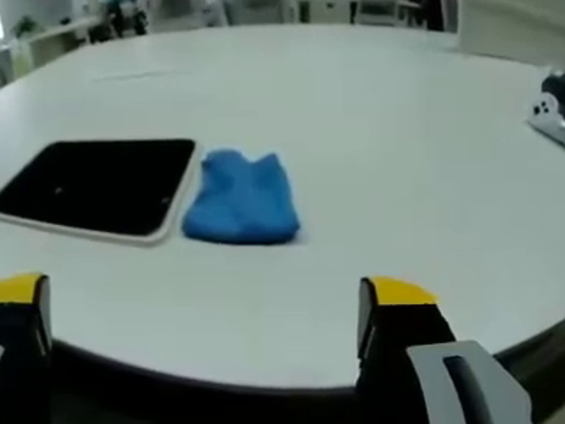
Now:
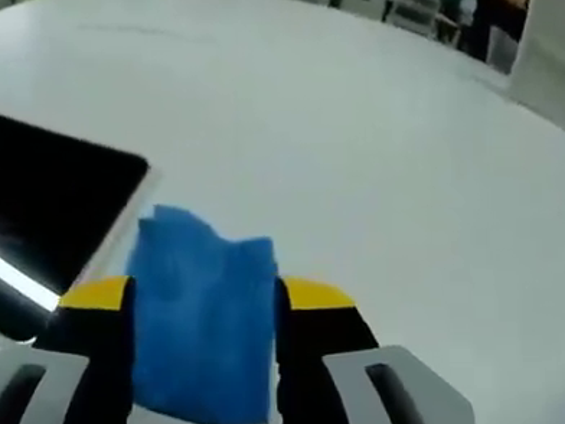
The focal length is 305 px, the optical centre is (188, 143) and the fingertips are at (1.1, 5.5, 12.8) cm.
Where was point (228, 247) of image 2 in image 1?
[252, 163]
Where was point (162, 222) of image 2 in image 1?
[212, 159]
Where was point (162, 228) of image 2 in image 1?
[213, 161]
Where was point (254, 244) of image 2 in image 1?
[267, 158]
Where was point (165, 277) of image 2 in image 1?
[221, 180]
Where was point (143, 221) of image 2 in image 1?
[203, 161]
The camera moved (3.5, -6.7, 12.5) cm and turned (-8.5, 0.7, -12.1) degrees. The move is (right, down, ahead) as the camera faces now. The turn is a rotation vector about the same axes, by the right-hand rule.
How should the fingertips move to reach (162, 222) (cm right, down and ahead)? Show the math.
Match in image 1: (212, 159)
Lens distortion: small
Corrected for the turn = (212, 159) rotated by (8.5, -0.7, 12.1) degrees = (209, 118)
Disparity in y = 118 − 222 = -104 px
Pixels from centre = 118 − 143 = -25 px
Depth = (focal length × move down − pixels from centre × move ahead) ÷ disparity = (305 × (-6.7) − (-25) × 12.5) ÷ (-104) = (-2043.5 − (-312.5)) ÷ (-104) = -1731 ÷ (-104) = 16.6 cm
Right of the camera = (x − centre x) × depth ÷ focal length = (162 − 188) × 16.6 ÷ 305 = -1.4 cm
Down from the camera = (y − centre y) × depth ÷ focal length = (222 − 143) × 16.6 ÷ 305 = 4.3 cm
Offset = (right, down, depth) − fingertips = (-1.4, 4.3, 16.6) − (1.1, 5.5, 12.8) = (-2.5, -1.2, 3.8) cm
Between the fingers? no
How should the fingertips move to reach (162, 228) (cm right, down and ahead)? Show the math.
Match in image 1: (213, 161)
Lens distortion: small
Corrected for the turn = (213, 161) rotated by (8.5, -0.7, 12.1) degrees = (210, 120)
Disparity in y = 120 − 228 = -108 px
Pixels from centre = 120 − 143 = -23 px
Depth = (focal length × move down − pixels from centre × move ahead) ÷ disparity = (305 × (-6.7) − (-23) × 12.5) ÷ (-108) = (-2043.5 − (-287.5)) ÷ (-108) = -1756 ÷ (-108) = 16.3 cm
Right of the camera ≈ -1.4 cm
Down from the camera ≈ 4.7 cm
Offset = (right, down, depth) − fingertips = (-1.4, 4.7, 16.3) − (1.1, 5.5, 12.8) = (-2.5, -0.8, 3.5) cm
Between the fingers? no
